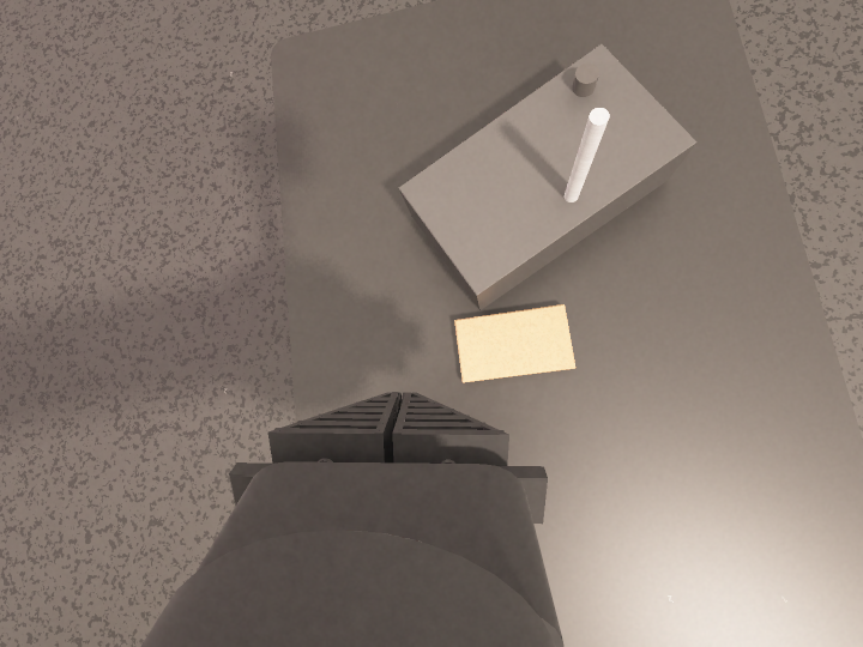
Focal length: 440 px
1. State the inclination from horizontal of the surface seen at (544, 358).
roughly 0 degrees
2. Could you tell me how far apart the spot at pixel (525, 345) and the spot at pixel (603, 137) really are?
roughly 111 mm
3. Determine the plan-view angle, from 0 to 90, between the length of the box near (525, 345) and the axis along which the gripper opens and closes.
roughly 7 degrees
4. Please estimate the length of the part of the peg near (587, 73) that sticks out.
roughly 10 mm
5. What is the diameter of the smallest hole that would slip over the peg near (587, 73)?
roughly 11 mm
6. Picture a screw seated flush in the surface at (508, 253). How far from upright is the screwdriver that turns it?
roughly 0 degrees
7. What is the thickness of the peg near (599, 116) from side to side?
roughly 7 mm
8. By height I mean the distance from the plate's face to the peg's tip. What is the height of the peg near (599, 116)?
roughly 62 mm
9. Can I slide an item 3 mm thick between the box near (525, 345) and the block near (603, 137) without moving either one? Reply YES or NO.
YES
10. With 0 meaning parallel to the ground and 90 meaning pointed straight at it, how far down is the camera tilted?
roughly 77 degrees
